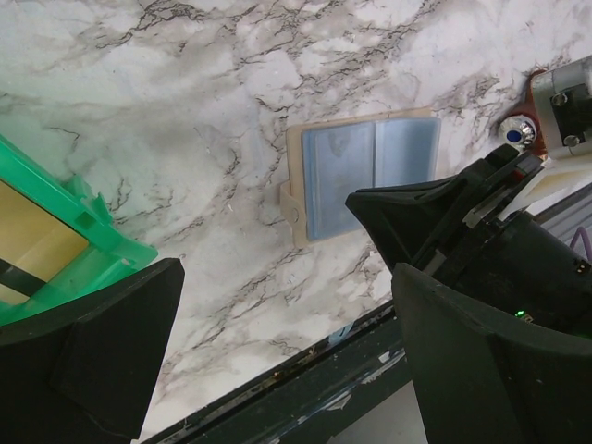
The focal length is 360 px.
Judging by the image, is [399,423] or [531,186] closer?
[531,186]

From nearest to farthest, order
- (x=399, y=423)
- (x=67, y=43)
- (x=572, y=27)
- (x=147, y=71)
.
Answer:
(x=67, y=43) → (x=147, y=71) → (x=572, y=27) → (x=399, y=423)

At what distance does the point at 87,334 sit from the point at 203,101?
0.19m

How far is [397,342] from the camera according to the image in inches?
17.78

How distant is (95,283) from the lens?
0.20 meters

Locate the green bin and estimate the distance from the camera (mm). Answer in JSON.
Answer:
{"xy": [55, 231], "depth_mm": 217}

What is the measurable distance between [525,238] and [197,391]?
0.928 feet

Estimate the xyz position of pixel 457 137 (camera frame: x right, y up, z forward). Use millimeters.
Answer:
(170, 95, 385)

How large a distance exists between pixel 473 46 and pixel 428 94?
7.2cm

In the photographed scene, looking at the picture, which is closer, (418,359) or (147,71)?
(418,359)

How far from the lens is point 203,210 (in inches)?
10.55

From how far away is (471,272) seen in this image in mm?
208

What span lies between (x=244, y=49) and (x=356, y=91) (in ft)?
0.34

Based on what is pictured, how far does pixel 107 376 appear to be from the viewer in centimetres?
9.4

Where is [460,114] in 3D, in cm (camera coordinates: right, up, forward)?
(16.9, 11.8, 37.7)

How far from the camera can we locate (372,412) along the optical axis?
46.6 cm

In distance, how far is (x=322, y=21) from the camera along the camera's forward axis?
26.8 centimetres

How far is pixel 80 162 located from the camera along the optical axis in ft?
0.71
